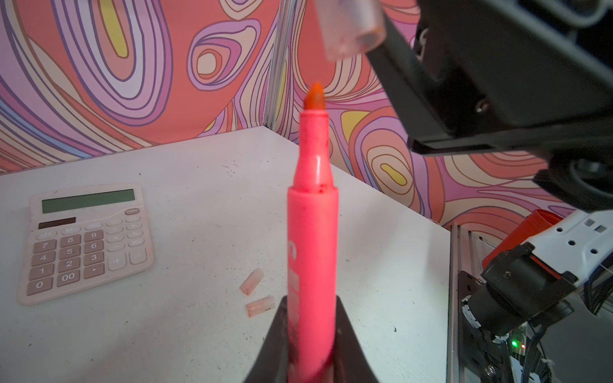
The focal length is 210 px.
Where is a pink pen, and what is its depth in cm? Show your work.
Position in the image: (314, 193)
Opposite edges: (288, 232), (337, 233)
Size in pixels = sqrt((337 - 288)^2 + (233 - 232)^2) = 49 px
True size: about 1.3 cm
Distance = focal length * true size / size in pixels = 210 * 1.3 / 49 = 5.6 cm
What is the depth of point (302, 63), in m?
0.73
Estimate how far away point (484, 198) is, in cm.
57.2
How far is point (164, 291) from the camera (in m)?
0.28
